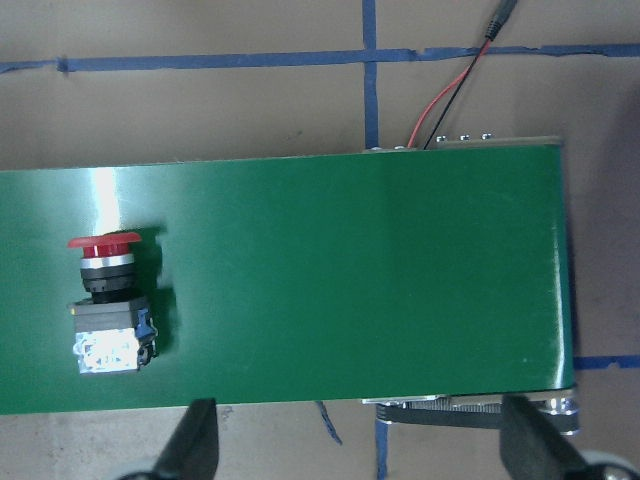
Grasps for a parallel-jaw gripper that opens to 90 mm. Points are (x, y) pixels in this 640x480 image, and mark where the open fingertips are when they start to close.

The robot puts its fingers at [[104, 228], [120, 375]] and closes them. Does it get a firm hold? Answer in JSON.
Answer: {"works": true}

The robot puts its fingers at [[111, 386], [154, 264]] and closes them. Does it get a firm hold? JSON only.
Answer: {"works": true}

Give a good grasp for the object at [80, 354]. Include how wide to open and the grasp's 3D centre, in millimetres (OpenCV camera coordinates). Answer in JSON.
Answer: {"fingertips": [[64, 309], [163, 294]], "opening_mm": 62, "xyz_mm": [-127, 38, 284]}

